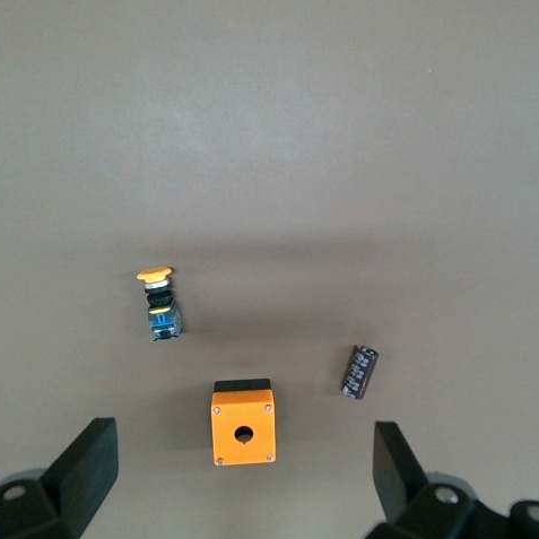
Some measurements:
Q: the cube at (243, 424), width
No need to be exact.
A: 7cm.
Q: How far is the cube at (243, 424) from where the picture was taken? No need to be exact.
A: 50cm.
